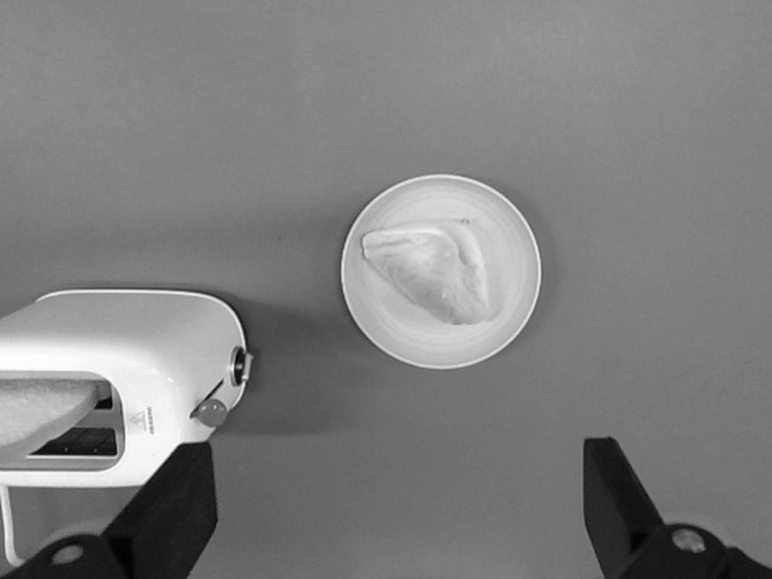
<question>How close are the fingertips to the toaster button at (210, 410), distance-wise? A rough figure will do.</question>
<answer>approximately 43 centimeters</answer>
